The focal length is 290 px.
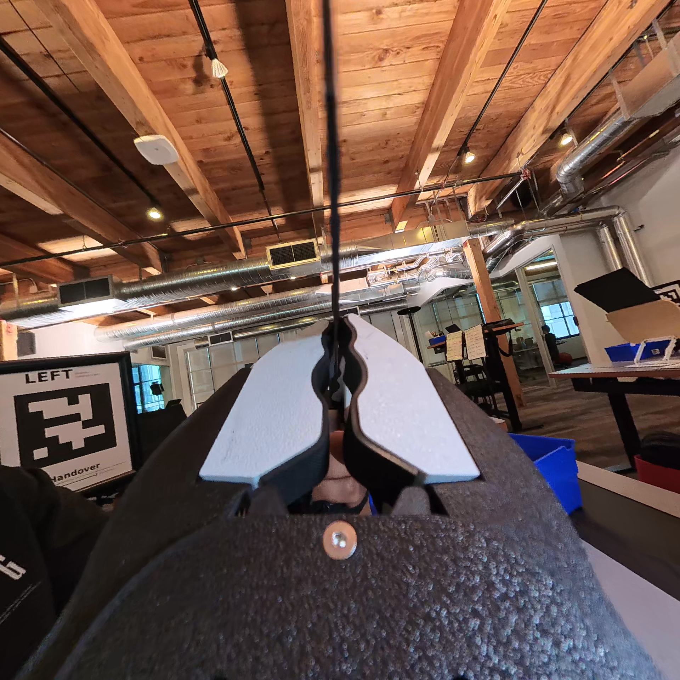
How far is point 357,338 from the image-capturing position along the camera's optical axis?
0.109 meters

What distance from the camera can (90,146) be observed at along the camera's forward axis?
2523 mm

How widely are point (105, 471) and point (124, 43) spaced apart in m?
2.747

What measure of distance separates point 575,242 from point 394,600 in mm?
6006

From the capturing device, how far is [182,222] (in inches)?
144.37

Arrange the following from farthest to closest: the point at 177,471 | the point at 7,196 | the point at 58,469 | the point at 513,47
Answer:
the point at 7,196 > the point at 513,47 > the point at 58,469 > the point at 177,471

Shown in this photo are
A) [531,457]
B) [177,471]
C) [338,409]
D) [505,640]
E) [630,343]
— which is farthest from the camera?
[630,343]

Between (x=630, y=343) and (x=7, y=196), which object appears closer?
(x=630, y=343)

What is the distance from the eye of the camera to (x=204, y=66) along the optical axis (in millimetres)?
2115

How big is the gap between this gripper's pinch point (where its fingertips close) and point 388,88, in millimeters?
3345

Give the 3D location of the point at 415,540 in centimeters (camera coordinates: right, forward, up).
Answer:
(1.3, 4.9, -3.5)

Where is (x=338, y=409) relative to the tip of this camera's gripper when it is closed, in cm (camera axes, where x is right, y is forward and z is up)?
(-0.1, 12.0, -7.3)

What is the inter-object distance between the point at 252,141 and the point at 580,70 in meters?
3.047

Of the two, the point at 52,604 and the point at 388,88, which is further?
the point at 388,88

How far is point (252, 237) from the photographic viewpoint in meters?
4.305

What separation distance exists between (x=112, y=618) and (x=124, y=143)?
362.0 cm

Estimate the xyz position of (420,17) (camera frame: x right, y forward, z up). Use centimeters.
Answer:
(59.4, 210.2, 237.3)

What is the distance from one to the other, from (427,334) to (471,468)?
4512 mm

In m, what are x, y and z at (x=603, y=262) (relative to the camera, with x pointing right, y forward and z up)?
(4.097, 4.439, 1.204)

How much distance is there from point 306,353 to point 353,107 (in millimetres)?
3377

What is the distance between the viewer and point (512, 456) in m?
0.067

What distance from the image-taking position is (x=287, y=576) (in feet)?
0.148

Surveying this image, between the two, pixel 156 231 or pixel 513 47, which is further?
pixel 156 231

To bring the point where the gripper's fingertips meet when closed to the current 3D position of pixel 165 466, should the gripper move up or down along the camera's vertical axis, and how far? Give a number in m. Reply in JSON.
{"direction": "down", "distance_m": 0.038}

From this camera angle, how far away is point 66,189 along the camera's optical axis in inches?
109.53

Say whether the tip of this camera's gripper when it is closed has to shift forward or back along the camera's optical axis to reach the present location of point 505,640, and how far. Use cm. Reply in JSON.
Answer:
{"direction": "back", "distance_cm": 10.5}

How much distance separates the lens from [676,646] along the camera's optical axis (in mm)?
242
